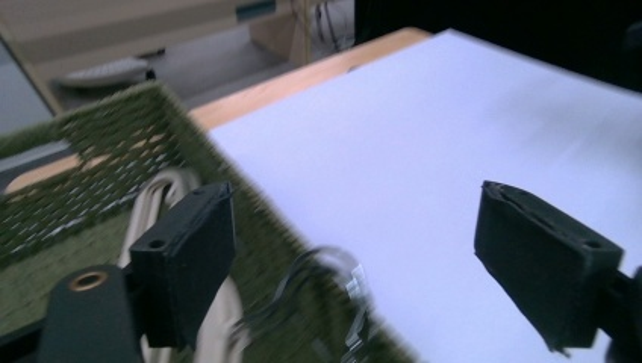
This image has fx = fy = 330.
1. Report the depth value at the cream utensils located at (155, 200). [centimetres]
33.3
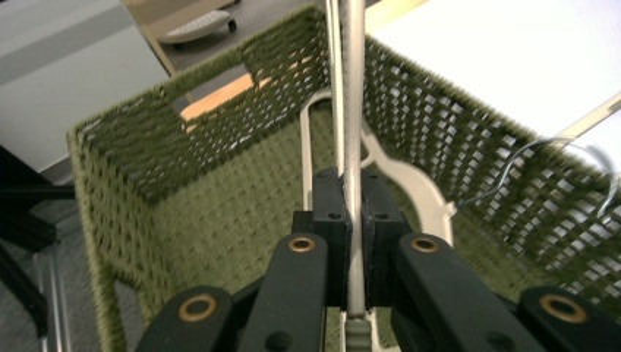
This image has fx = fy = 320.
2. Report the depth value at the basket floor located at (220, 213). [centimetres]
33.2
